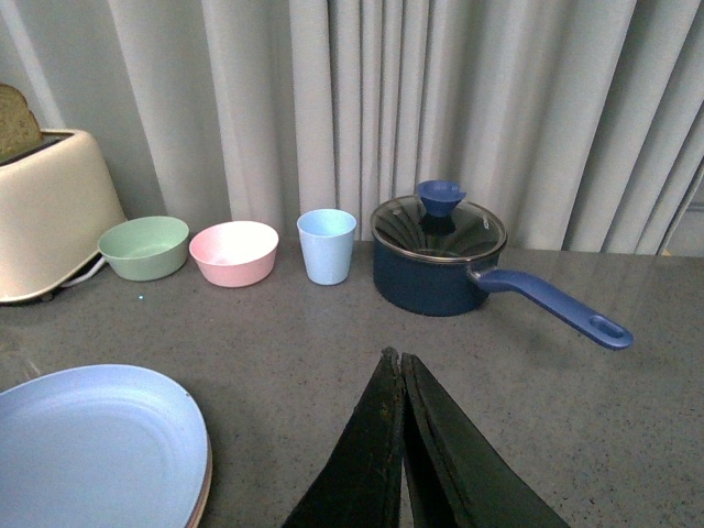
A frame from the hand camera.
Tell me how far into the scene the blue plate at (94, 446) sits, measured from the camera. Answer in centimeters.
36.0cm

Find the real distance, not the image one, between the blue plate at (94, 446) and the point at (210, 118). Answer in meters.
0.444m

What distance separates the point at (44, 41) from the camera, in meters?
0.545m

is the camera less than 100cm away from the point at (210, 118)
Yes

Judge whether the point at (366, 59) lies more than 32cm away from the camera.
Yes

